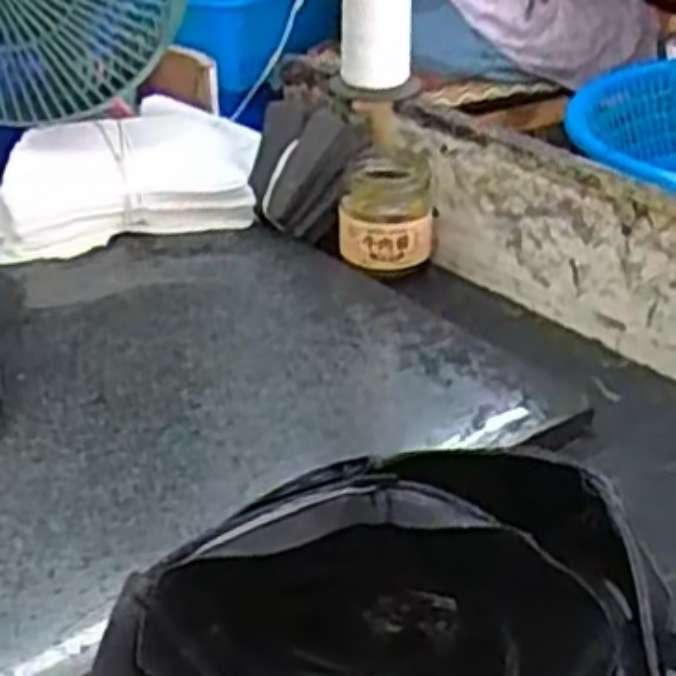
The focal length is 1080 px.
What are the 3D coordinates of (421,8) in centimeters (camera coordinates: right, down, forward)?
(12.6, -49.8, 168.0)

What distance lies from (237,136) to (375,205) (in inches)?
6.61

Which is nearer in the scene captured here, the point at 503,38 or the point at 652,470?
the point at 652,470

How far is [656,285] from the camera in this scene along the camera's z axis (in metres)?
0.609

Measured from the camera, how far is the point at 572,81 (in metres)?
1.814

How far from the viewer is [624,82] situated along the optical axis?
1632 mm

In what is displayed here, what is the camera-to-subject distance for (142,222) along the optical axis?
0.739 m

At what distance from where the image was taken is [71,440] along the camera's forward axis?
0.539m

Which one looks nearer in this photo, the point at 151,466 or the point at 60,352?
the point at 151,466

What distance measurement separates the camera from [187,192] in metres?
0.738

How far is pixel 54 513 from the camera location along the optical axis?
0.489 metres

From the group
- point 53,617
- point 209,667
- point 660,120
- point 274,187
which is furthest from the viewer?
point 660,120

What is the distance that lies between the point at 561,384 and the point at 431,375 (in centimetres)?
7.3

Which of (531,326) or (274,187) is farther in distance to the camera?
(274,187)

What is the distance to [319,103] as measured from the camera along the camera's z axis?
2.522ft

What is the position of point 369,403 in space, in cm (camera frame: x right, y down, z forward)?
(1.6, 3.4, 56.4)

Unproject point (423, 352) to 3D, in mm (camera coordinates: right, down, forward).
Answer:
(48, 9, 606)

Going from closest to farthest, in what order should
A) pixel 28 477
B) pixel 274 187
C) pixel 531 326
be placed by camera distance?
pixel 28 477, pixel 531 326, pixel 274 187

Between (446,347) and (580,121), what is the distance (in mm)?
1093

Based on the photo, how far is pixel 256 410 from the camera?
558mm

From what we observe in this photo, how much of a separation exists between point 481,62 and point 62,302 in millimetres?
1184

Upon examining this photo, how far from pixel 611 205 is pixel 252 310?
216 mm

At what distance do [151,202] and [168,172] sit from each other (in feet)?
0.083
